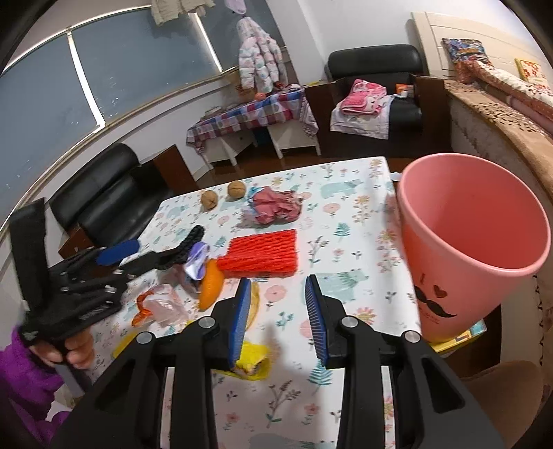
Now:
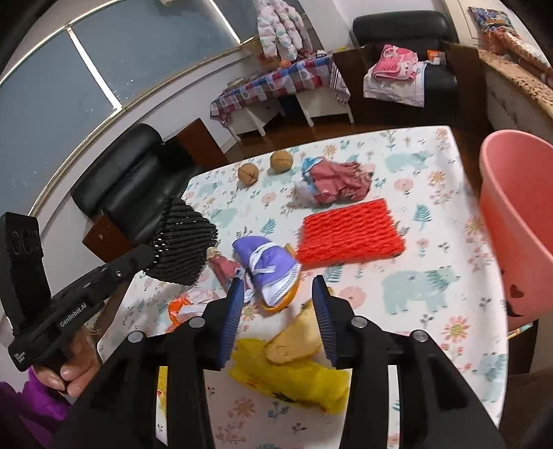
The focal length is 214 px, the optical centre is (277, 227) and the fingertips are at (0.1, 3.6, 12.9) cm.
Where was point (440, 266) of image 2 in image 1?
[351, 269]
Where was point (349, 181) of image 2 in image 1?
[282, 206]
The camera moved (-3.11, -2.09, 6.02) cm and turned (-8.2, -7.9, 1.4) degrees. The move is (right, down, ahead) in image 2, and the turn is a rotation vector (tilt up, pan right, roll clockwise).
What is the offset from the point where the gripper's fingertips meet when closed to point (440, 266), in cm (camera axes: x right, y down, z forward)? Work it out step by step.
Same point in image 1: (351, 269)
Lens distortion: too large to triangulate
Depth ≈ 13.6 cm
Right of the camera ≈ 13.4 cm
Down from the camera ≈ 3.2 cm
From the fingertips = (right, down, depth) - fingertips = (13.4, 3.2, 13.6) - (0.1, 3.6, 12.9) = (13.3, -0.4, 0.7) cm
Would the fingertips close on that exact spot? no
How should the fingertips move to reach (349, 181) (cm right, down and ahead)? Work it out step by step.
Same point in image 1: (282, 206)
Lens distortion: too large to triangulate
Depth ≈ 21.1 cm
Right of the camera ≈ 7.5 cm
Down from the camera ≈ -4.8 cm
From the fingertips = (right, down, depth) - fingertips = (7.5, -4.8, 21.1) - (0.1, 3.6, 12.9) = (7.4, -8.4, 8.2) cm
Would the fingertips close on that exact spot? no
